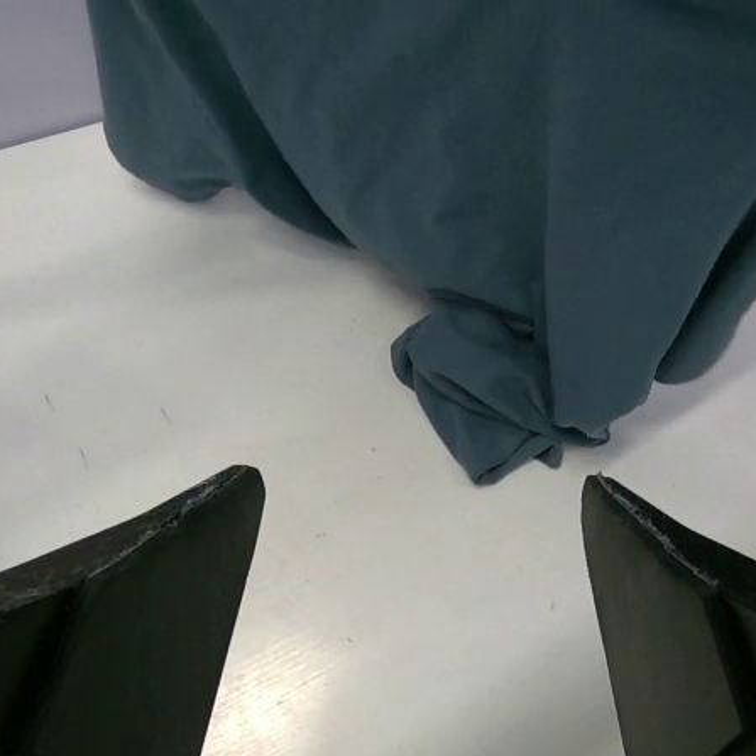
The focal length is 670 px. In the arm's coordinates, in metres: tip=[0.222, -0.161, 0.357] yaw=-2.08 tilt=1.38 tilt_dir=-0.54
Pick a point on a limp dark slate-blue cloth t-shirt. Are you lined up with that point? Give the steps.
Limp dark slate-blue cloth t-shirt: at (592, 176)
Going straight down, the gripper lands at: (359, 675)
Offset right in the picture ≈ 0.097 m
Offset up in the picture ≈ 0.216 m
Picture right, in the arm's axes = (cos(yaw), sin(yaw)) = (cos(-2.08), sin(-2.08)) = (-0.487, -0.873)
Picture up, in the arm's axes = (-sin(yaw), cos(yaw)) = (0.873, -0.487)
Move = offset right · picture right + offset up · picture up = 0.097 · (-0.487, -0.873) + 0.216 · (0.873, -0.487) = (0.141, -0.190) m
Goal = tip + move = (0.222, -0.161) + (0.141, -0.190) = (0.363, -0.351) m
Distance to move = √(0.141² + (-0.190)²) = 0.237 m
Lined up (within 0.02 m)? 0.237 ≥ 0.02, so no
